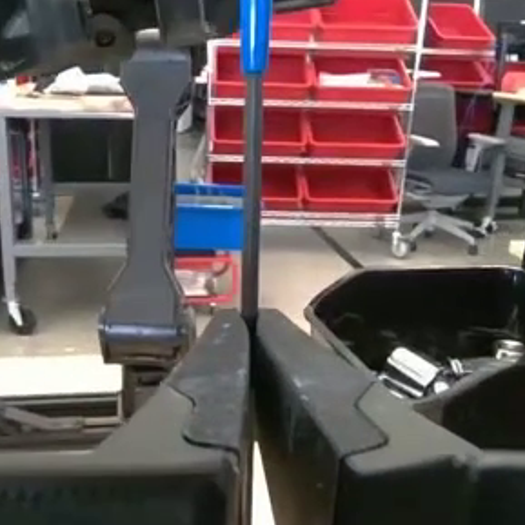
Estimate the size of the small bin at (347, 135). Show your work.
Actual span ≈ 54.7 cm
Edge pixels: (307, 135), (402, 135)
Span in the image = 402 - 307 = 95 px
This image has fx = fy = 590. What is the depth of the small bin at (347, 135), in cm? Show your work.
Depth = focal length × actual span / span in the image = 590 × 54.7 / 95 = 339.7 cm
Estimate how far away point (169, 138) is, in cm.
55.6
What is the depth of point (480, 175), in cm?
372.4
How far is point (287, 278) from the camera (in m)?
3.06
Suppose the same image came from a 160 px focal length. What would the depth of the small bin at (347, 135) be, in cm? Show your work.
Depth = focal length × actual span / span in the image = 160 × 54.7 / 95 = 92.1 cm
